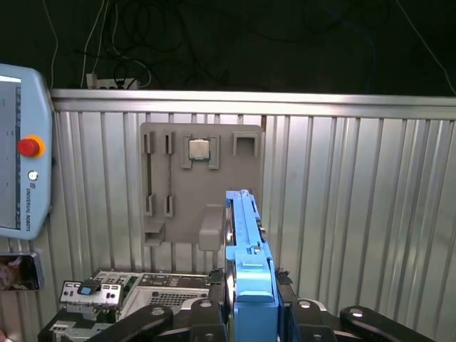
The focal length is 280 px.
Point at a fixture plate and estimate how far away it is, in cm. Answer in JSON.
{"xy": [200, 185], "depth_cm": 49.7}
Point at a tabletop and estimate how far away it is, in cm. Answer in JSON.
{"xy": [356, 214], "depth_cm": 50.7}
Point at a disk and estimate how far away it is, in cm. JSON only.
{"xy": [242, 236], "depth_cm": 17.5}
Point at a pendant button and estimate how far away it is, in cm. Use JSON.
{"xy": [28, 147], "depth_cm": 44.2}
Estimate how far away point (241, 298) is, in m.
0.125
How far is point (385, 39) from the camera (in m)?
1.195
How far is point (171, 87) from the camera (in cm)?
128.5
